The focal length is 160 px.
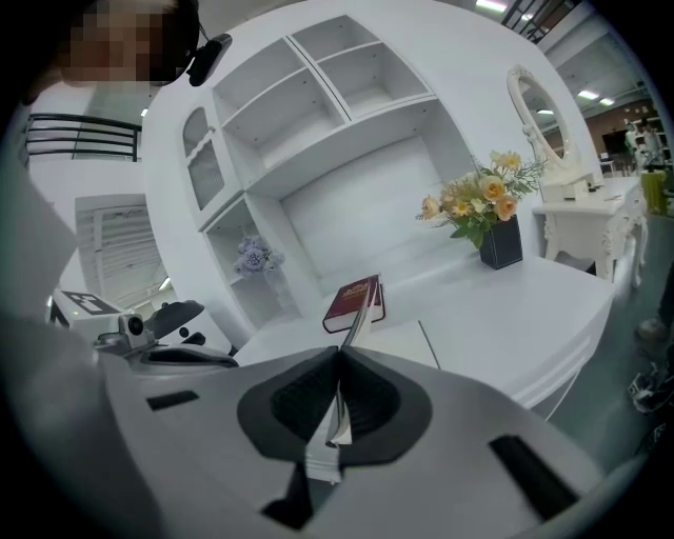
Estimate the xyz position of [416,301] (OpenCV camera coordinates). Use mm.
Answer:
(191, 82, 378)

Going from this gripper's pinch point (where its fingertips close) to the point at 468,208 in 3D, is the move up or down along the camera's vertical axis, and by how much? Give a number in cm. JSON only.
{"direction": "up", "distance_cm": 15.4}

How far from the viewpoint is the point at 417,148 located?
1.802 ft

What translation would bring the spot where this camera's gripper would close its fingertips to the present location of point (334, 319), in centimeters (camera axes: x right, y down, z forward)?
(-1.0, 7.6, 29.2)

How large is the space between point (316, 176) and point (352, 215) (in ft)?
0.77

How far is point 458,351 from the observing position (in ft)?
0.64

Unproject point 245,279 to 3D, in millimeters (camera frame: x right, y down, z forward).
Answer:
(-446, 47, 681)

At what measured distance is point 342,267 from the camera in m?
0.75

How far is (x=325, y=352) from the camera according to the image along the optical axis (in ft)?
0.33

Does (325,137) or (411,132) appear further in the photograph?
(411,132)

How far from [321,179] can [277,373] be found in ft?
2.44

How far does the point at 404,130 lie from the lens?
47.3 cm

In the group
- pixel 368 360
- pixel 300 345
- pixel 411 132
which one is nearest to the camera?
pixel 368 360

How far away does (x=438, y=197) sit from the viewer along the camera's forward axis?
1.945 ft

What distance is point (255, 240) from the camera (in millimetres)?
469

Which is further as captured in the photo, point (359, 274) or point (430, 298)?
point (359, 274)

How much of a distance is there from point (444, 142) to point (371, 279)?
0.56 metres

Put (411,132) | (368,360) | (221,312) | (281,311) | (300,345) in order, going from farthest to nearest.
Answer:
(221,312)
(281,311)
(411,132)
(300,345)
(368,360)

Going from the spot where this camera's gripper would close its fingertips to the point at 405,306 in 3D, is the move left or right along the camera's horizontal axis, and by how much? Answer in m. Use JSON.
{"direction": "right", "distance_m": 0.169}

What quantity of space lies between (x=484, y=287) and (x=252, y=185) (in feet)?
2.38

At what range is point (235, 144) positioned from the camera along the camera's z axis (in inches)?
18.64

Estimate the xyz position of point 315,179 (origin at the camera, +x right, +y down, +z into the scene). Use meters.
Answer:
(-0.116, -0.406, 0.657)

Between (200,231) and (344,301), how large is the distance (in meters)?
0.67

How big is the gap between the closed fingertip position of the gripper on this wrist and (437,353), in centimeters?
20.9

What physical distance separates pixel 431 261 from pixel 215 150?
3.048ft

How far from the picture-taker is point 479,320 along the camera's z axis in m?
0.22
